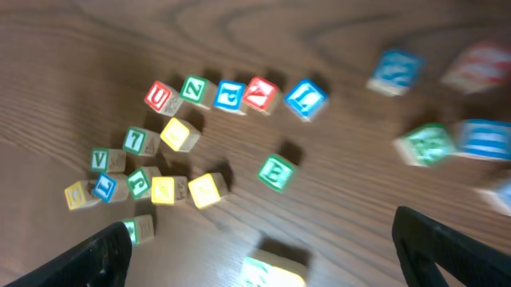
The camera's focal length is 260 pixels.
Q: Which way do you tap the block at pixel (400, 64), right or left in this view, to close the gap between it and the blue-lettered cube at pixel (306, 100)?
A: Left
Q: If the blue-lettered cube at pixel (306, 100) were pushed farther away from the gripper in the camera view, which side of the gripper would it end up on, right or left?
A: Right
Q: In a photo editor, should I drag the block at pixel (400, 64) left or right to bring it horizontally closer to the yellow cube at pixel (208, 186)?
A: Left
